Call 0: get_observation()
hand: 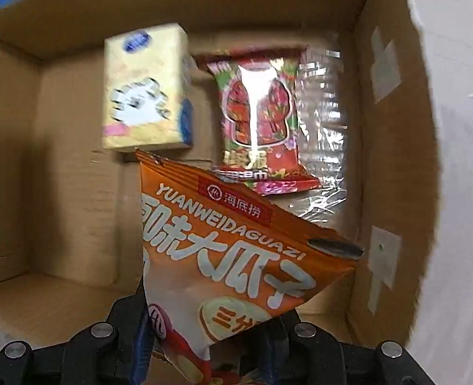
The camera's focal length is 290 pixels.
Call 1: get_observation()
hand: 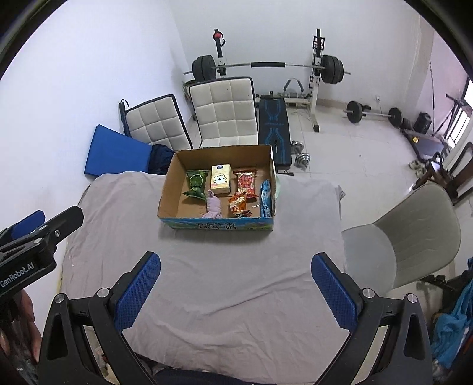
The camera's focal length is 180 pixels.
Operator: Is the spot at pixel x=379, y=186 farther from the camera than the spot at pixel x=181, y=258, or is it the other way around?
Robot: the spot at pixel x=379, y=186
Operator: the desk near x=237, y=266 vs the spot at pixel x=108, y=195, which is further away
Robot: the spot at pixel x=108, y=195
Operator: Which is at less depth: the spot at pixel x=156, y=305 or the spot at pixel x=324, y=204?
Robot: the spot at pixel x=156, y=305
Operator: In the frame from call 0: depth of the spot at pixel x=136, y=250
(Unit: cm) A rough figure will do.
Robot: roughly 24 centimetres
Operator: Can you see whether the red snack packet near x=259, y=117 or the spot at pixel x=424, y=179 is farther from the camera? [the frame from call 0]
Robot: the red snack packet near x=259, y=117
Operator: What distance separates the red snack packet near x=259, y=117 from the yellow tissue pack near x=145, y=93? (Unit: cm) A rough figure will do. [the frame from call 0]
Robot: roughly 8 centimetres
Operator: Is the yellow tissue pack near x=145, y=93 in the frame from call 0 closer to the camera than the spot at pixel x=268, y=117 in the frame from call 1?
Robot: yes
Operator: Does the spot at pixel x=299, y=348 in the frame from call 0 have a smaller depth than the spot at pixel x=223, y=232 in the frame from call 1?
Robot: yes
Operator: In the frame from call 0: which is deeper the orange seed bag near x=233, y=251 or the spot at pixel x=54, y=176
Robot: the spot at pixel x=54, y=176
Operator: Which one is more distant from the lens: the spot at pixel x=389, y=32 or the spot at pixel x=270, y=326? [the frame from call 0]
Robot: the spot at pixel x=389, y=32
